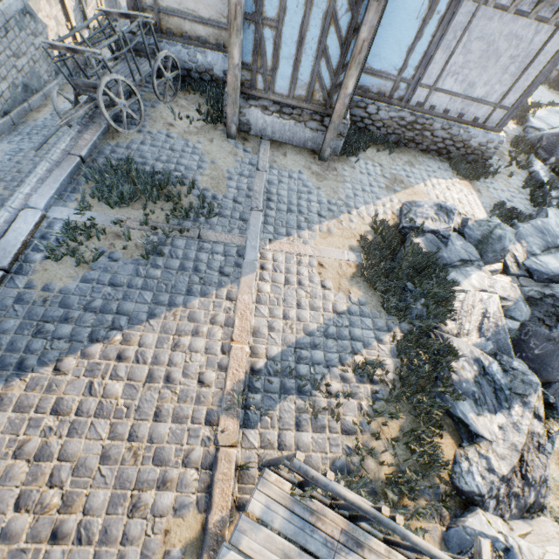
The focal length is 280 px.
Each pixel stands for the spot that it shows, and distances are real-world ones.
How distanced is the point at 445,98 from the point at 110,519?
11.5 m

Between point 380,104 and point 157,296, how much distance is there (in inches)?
324

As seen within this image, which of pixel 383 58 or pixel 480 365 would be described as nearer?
pixel 480 365

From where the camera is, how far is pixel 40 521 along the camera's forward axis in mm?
3129

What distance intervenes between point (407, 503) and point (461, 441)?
1.36m

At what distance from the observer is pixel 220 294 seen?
5.05m

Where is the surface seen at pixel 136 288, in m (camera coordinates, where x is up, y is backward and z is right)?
(-0.16, -4.83, -2.47)

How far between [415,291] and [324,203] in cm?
297

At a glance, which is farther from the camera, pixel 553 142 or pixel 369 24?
pixel 553 142

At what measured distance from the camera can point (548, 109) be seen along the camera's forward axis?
12.7m

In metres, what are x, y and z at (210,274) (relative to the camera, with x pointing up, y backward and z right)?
(0.09, -5.25, -1.29)

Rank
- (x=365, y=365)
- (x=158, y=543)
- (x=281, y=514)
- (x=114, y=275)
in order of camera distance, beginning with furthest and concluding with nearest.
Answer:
(x=114, y=275) > (x=365, y=365) > (x=158, y=543) > (x=281, y=514)

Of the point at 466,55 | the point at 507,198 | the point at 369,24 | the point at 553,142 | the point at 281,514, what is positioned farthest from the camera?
the point at 553,142

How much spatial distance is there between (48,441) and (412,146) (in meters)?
11.1

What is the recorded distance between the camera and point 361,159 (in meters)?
8.29

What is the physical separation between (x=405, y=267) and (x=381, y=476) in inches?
147

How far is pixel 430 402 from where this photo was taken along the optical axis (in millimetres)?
4508

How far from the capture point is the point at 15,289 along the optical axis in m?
4.46

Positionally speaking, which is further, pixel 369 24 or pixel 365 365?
pixel 369 24

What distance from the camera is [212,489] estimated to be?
3500 millimetres

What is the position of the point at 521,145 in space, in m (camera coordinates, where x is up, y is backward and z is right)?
(5.00, -10.43, 9.01)

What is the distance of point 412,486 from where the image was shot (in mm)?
3900

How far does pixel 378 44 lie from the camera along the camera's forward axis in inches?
285
